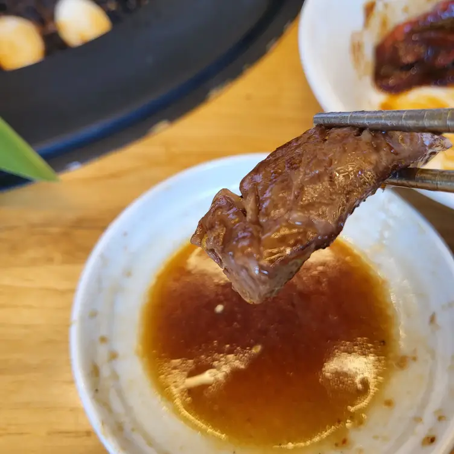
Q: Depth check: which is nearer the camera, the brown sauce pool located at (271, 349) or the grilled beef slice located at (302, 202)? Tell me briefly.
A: The nearer one is the grilled beef slice.
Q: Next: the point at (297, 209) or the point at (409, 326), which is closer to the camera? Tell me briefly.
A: Looks like the point at (297, 209).
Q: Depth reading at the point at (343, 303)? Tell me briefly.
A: I'd estimate 0.204 meters.
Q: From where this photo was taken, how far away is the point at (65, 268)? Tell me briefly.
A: Roughly 0.212 meters from the viewpoint.
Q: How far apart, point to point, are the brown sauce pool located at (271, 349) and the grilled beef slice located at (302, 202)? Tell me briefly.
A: I'd say 0.061 meters.
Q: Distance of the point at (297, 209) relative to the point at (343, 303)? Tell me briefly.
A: Best guess: 0.062 meters.
